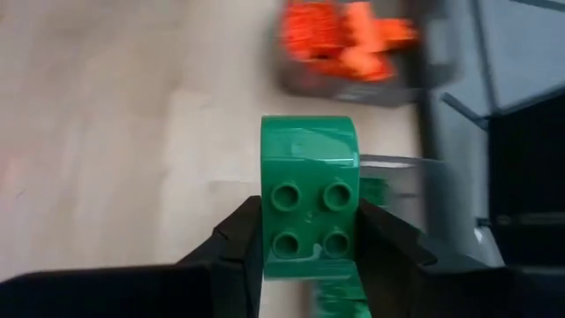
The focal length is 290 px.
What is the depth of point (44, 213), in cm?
26.0
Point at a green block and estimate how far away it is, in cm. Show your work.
Position in the image: (309, 144)
Opposite edges: (310, 117), (310, 260)
Size in the image = 260 − 117 = 143 px
Actual size ≈ 4.9 cm
Distance from the camera = focal length × actual size ÷ size in the image = 290 × 4.9 ÷ 143 = 9.9 cm
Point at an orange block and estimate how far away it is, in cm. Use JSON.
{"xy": [365, 35], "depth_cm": 31.3}
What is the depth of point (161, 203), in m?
0.285
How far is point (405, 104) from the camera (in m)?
0.359
